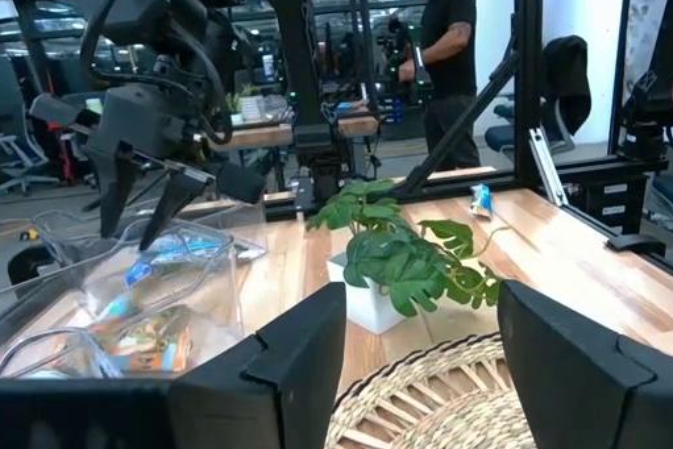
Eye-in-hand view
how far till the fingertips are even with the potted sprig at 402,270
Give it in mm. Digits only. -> 205
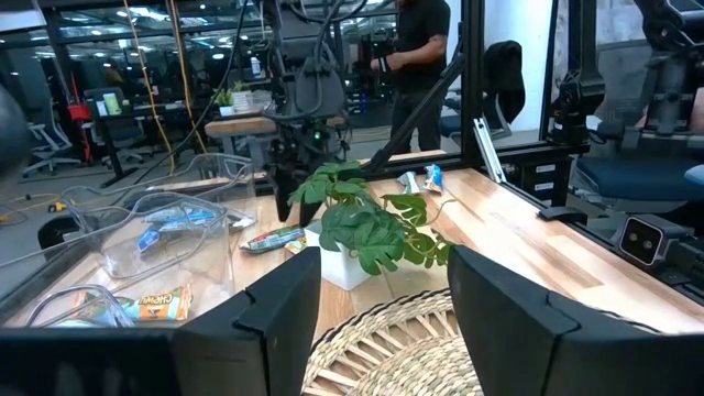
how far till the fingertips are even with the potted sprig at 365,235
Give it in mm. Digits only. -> 205
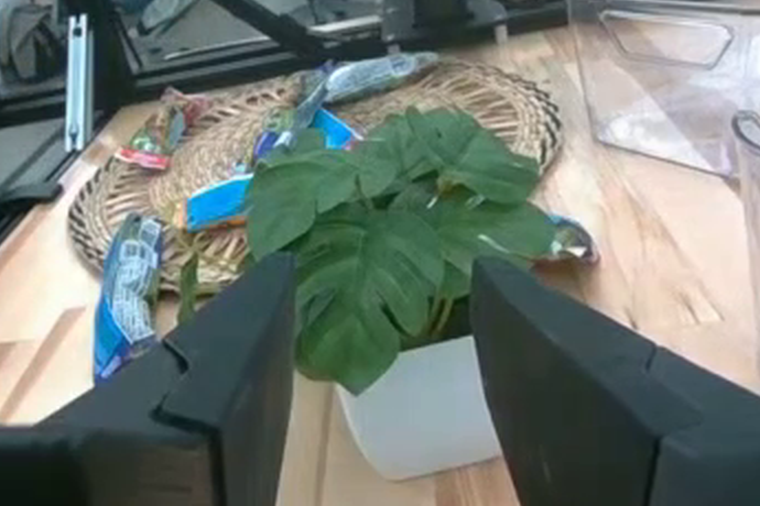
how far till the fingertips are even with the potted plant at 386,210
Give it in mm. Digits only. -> 100
